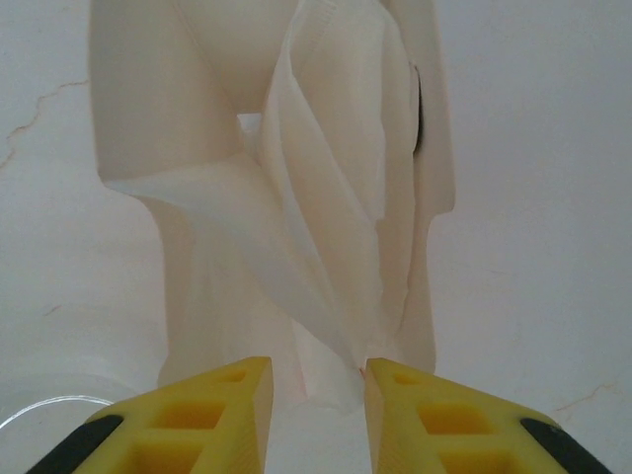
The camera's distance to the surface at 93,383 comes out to 6.8 inches.
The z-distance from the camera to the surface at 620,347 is 8.3 inches.
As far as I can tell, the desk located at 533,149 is 8.2 inches from the camera.
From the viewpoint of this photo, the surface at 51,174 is 6.8 inches away.
